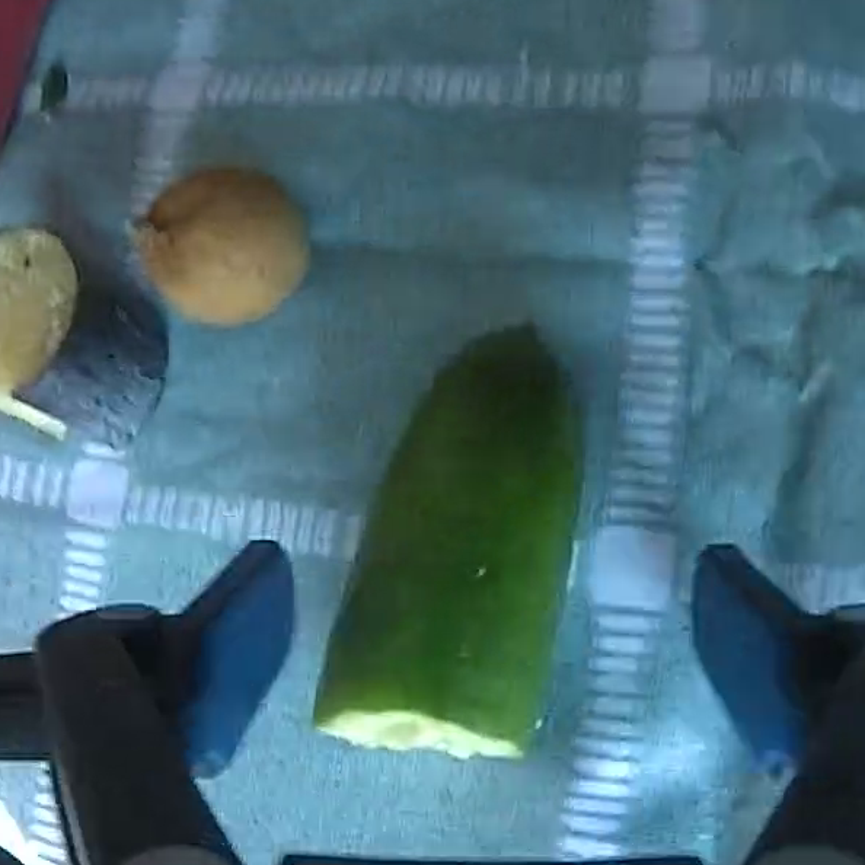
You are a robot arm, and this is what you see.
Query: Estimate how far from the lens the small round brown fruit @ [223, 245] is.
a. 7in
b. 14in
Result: a
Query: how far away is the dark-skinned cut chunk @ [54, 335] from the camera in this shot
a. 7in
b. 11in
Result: a
